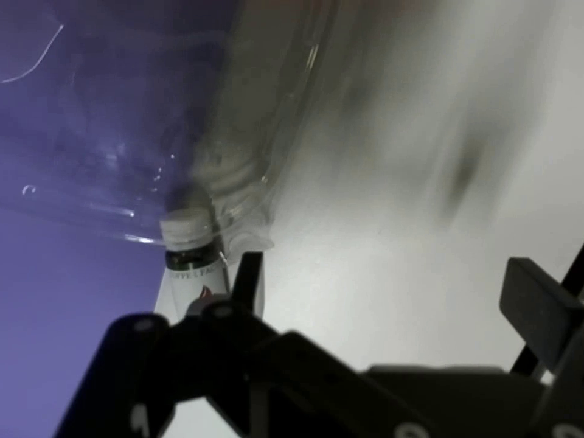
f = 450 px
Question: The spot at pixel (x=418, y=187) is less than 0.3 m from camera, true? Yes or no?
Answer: Yes.

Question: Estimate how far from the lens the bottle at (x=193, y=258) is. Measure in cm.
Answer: 19.5 cm.

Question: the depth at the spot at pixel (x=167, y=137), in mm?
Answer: 198 mm.

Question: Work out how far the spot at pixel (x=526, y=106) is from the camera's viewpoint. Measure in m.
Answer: 0.202 m.

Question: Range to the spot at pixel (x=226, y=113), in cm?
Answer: 19.7 cm.

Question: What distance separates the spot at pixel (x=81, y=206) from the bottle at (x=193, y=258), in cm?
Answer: 5.9 cm.

